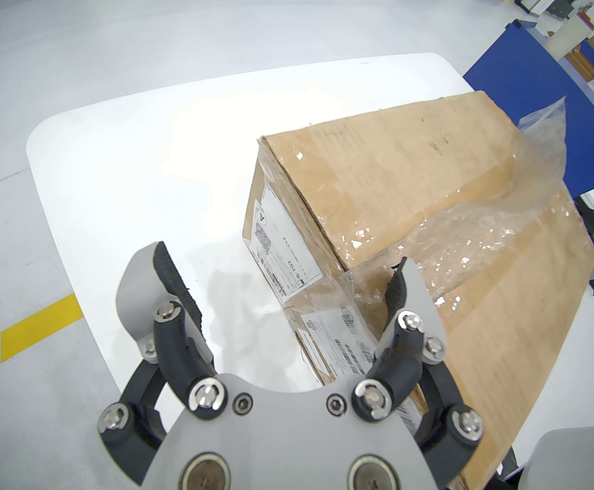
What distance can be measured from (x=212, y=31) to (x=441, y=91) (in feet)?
5.124

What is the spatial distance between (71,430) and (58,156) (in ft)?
3.007

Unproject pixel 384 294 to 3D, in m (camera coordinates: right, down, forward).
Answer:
(0.052, 0.024, 0.119)

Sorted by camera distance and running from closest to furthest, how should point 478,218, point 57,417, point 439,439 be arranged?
point 439,439
point 478,218
point 57,417

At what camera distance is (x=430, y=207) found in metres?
0.152

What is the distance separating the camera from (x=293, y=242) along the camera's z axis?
0.507 feet

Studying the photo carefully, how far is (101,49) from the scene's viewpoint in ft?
3.594

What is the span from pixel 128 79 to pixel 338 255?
1.552 meters

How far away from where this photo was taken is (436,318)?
0.089 m

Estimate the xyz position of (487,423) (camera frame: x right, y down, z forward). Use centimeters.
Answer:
(11.1, 9.7, 11.1)

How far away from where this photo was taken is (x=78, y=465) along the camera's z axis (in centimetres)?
61.4

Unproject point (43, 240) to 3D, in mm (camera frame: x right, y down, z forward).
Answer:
(-952, -40, 799)

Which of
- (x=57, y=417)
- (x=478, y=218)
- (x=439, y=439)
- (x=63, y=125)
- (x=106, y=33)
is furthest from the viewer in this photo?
(x=106, y=33)

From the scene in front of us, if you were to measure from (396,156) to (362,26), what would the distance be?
264.7 cm

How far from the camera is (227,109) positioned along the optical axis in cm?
33.9

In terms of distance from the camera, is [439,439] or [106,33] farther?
[106,33]

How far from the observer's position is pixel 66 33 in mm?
1080

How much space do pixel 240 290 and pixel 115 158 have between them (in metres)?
0.229

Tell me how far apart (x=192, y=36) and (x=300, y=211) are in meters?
1.846

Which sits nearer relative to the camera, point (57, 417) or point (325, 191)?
point (325, 191)

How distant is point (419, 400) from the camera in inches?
4.31

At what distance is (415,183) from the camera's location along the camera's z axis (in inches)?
6.11

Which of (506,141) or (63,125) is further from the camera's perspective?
(63,125)
